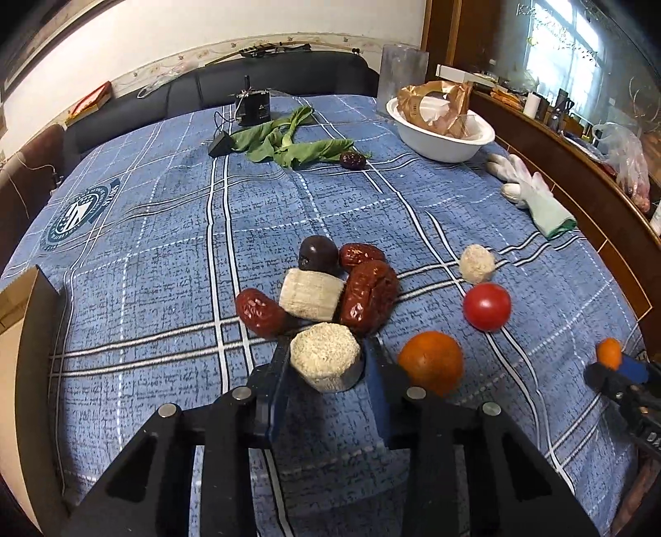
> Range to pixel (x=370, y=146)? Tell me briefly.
Pixel (x=370, y=146) sits 29.2 centimetres from the camera.
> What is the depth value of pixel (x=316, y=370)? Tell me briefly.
Pixel (x=316, y=370) has a depth from the camera of 10.5 centimetres.
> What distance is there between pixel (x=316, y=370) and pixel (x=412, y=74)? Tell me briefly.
The distance from pixel (x=316, y=370) to pixel (x=412, y=74) is 44.5 centimetres.
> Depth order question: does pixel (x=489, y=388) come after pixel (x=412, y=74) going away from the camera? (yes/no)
No
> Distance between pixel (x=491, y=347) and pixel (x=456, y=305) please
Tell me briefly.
The 3D distance between pixel (x=491, y=347) and pixel (x=456, y=305) comes to 3.7 centimetres.
